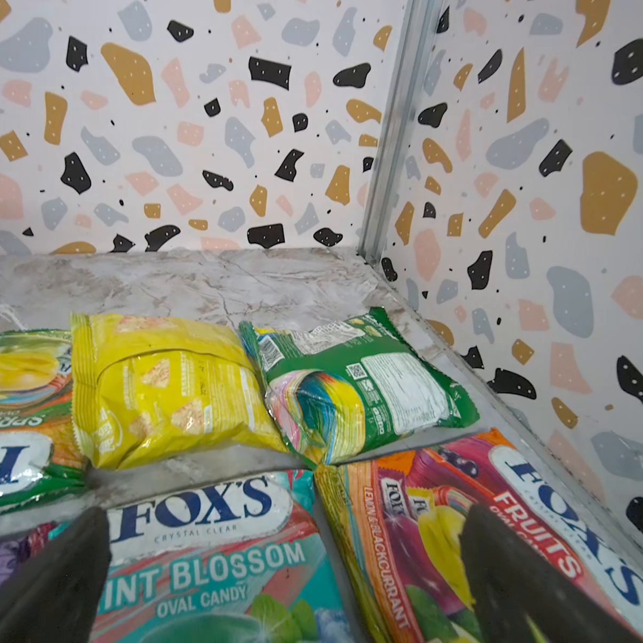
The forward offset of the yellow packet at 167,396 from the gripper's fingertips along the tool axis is 11 cm.
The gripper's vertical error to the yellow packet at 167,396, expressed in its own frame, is 5 cm down.
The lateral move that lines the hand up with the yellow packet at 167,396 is 7 cm left.
